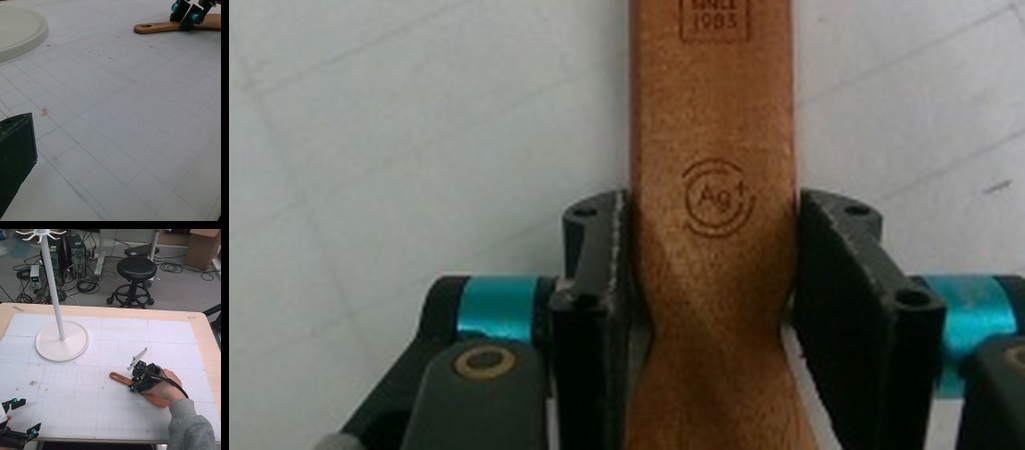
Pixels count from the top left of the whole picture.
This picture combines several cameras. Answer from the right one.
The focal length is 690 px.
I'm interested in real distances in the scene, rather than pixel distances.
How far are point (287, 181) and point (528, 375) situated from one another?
0.069m

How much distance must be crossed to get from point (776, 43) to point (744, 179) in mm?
26

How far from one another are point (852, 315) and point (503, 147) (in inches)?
2.45

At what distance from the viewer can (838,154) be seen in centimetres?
11.0

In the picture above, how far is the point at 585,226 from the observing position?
0.084 m

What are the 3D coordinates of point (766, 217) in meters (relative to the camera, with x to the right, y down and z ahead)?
(0.018, -0.001, 0.090)

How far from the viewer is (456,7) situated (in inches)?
4.46

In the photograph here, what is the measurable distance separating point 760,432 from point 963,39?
7.3cm

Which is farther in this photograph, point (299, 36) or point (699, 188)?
point (299, 36)

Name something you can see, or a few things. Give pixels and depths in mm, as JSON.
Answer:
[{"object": "spatula", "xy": [713, 84], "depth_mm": 103}]

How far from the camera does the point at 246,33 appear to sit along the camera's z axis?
0.373 feet

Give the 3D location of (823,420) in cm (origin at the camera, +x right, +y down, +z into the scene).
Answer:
(2.6, 2.6, 9.1)

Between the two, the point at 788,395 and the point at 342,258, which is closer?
the point at 788,395

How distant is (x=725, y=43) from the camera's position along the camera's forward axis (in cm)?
10.3

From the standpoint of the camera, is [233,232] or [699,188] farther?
[233,232]

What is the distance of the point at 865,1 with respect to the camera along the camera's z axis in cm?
11.2

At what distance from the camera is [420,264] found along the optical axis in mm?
110

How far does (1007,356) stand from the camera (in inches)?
2.53
